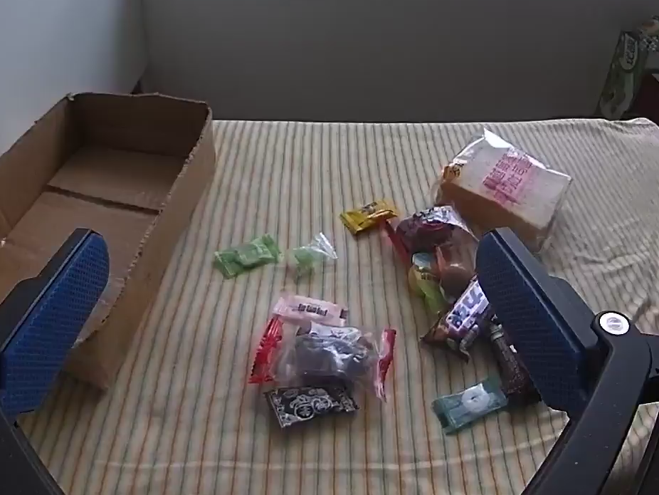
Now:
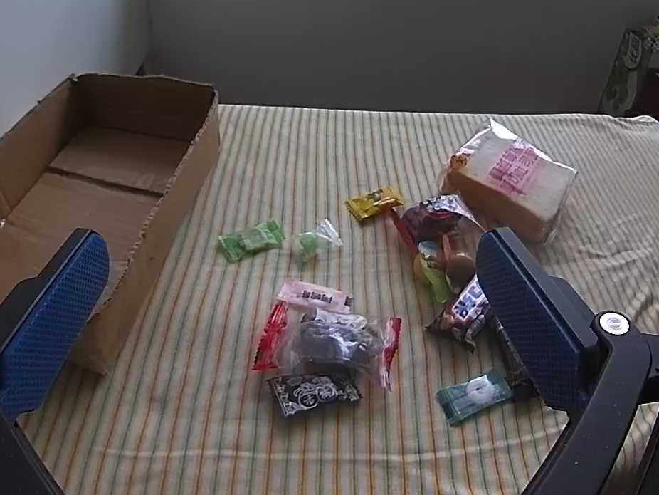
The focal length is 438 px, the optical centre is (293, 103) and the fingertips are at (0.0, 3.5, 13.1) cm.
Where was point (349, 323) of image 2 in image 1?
[344, 335]
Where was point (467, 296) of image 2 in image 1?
[461, 306]
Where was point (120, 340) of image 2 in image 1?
[120, 356]
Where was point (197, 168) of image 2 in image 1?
[192, 185]
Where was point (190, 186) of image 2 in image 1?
[186, 203]
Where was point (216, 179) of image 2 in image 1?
[212, 195]
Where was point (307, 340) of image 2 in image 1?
[302, 353]
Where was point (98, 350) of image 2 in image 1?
[99, 366]
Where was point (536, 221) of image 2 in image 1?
[531, 230]
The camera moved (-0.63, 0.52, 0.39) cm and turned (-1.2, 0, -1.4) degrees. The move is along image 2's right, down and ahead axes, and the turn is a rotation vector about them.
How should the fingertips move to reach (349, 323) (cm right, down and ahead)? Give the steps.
Same point in image 1: (344, 335)
Lens distortion: too large to triangulate
Estimated depth ~ 23.6 cm
Right of the camera ~ 3.3 cm
Down from the camera ~ 13.1 cm
Offset = (right, down, depth) - fingertips = (3.3, 13.1, 23.6) - (0.0, 3.5, 13.1) = (3.3, 9.6, 10.5) cm
Between the fingers? no
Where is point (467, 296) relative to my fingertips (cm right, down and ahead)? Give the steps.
Same point in image 1: (461, 306)
Lens distortion: too large to triangulate
Estimated depth ~ 25.2 cm
Right of the camera ~ 11.4 cm
Down from the camera ~ 12.7 cm
Offset = (right, down, depth) - fingertips = (11.4, 12.7, 25.2) - (0.0, 3.5, 13.1) = (11.4, 9.2, 12.1) cm
Between the fingers? no
